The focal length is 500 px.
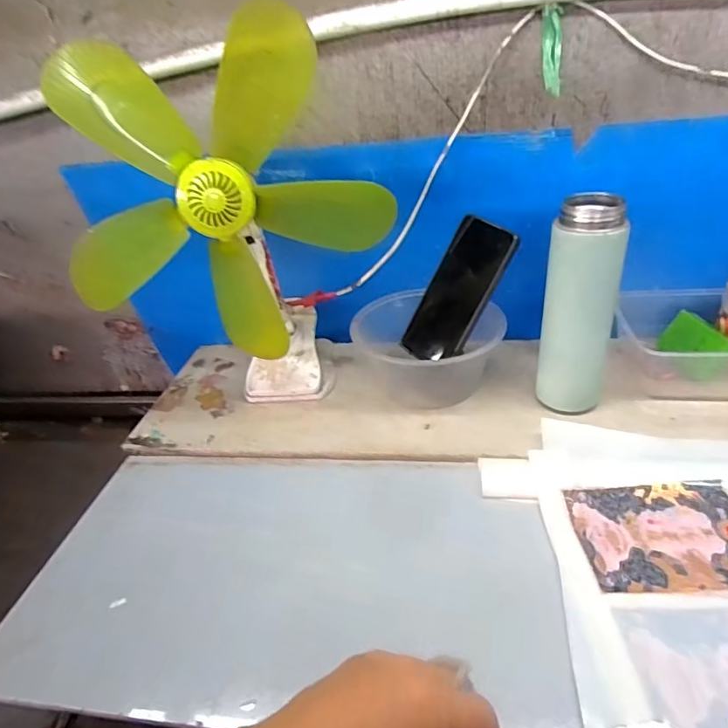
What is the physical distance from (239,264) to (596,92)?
1.267ft

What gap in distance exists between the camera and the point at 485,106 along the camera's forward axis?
0.51 meters

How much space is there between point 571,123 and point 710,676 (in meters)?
0.48

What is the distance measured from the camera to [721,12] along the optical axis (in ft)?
1.45

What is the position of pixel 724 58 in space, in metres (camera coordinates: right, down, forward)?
(0.330, -0.280, 0.458)

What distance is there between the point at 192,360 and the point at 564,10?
0.57 meters

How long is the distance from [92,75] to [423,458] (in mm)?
441

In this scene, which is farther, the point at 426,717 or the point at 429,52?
the point at 429,52

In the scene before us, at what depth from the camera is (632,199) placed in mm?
539

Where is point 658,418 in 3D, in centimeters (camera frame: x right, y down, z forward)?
(29.7, 5.5, 50.9)

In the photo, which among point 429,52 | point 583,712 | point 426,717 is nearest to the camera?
point 426,717

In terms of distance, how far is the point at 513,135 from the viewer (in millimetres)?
514

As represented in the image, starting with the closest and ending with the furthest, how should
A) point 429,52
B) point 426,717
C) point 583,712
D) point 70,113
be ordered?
1. point 426,717
2. point 583,712
3. point 70,113
4. point 429,52

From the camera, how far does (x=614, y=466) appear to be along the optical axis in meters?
0.45

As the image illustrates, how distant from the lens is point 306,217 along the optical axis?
0.47 m

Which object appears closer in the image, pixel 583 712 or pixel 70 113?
pixel 583 712

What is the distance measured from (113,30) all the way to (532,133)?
441 mm

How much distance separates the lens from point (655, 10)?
1.467ft

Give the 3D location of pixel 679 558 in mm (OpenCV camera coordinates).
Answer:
(241, 148, 385)

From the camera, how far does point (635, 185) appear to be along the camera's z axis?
0.53 metres

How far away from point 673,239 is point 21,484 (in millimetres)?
884

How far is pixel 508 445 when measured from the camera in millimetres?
498
